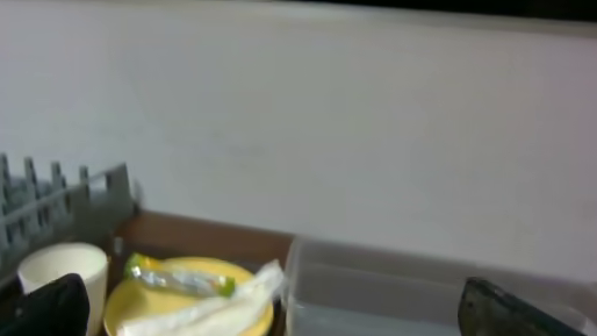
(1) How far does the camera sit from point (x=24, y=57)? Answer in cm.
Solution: 62.8 centimetres
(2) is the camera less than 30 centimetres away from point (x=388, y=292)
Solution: No
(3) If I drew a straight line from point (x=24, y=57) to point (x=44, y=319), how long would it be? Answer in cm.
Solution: 73.9 centimetres
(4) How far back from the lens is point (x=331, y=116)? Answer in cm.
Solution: 59.9 centimetres
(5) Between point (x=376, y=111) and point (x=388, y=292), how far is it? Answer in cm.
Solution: 27.6 centimetres
